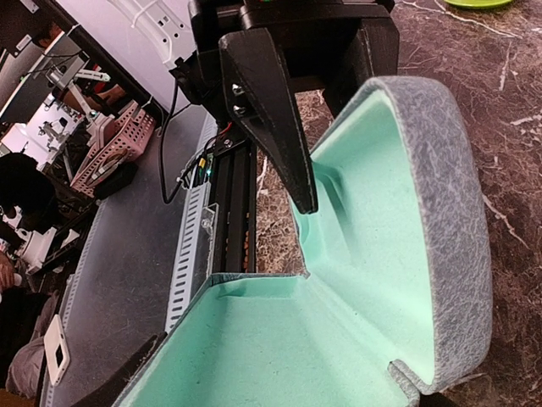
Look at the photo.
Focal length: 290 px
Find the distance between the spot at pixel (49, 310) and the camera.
About 65.4 cm from the camera.

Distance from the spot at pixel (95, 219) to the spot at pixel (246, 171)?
Straight line: 48.4 cm.

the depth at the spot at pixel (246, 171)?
39.6 cm or so.

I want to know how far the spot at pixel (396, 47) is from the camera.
Around 10.8 cm.

